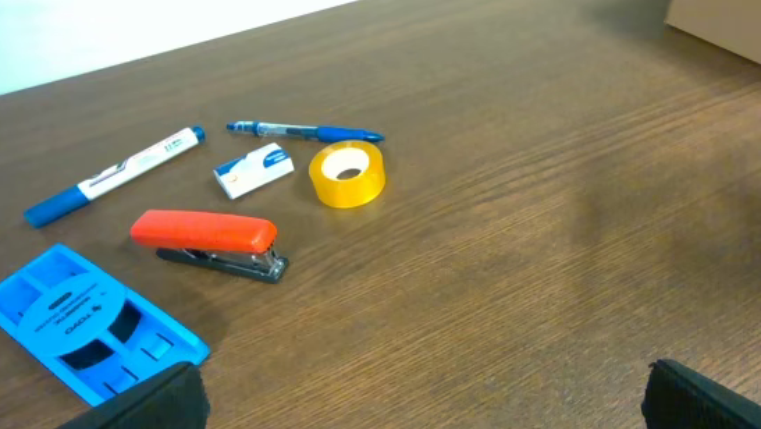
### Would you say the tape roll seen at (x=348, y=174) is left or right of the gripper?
I'm going with left.

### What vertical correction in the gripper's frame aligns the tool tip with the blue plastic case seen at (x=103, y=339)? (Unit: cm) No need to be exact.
The gripper should go 8 centimetres down.

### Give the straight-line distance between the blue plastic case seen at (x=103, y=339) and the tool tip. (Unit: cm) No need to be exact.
I'd put it at 22 centimetres.

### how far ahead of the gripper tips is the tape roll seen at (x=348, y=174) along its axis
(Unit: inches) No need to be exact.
The tape roll seen at (x=348, y=174): 9 inches.

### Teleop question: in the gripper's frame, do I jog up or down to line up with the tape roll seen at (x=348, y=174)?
Move down.

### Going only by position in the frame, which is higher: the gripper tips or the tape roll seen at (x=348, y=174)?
The tape roll seen at (x=348, y=174) is higher in the frame.

